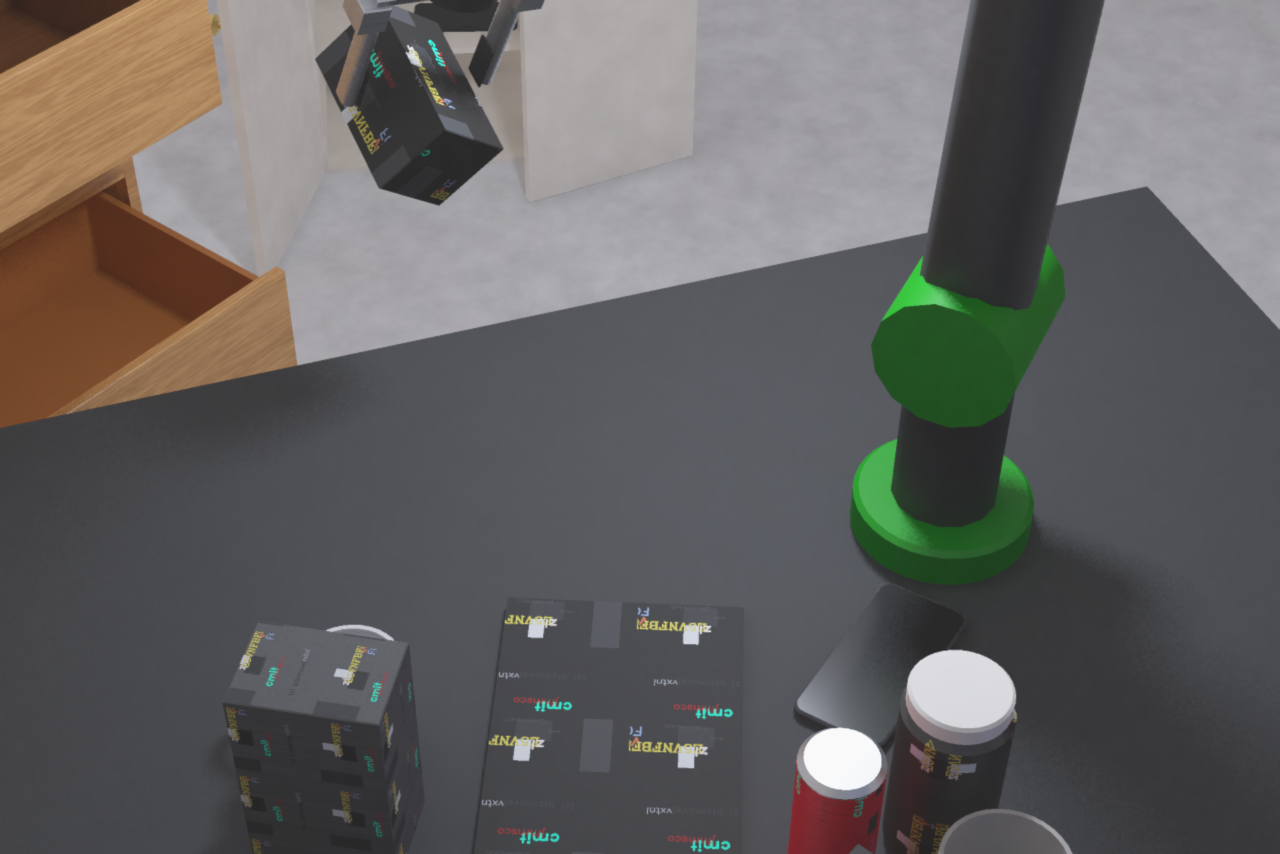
i need the depth for the spot at pixel (x=277, y=679)
1.19 m
How far does the box at (x=414, y=110) lie from the point of view of this shot?
1.45 m
Estimate how far from the lens the jar at (x=947, y=748) is.
1.19 m
How far into the scene is the spot at pixel (x=730, y=155), counting from the camera?
3.00 m
Which one is less deep in the scene, the spot at pixel (x=893, y=594) or the spot at pixel (x=951, y=782)?
The spot at pixel (x=951, y=782)
The spot at pixel (x=1016, y=676): less than 0.57 m from camera?
No
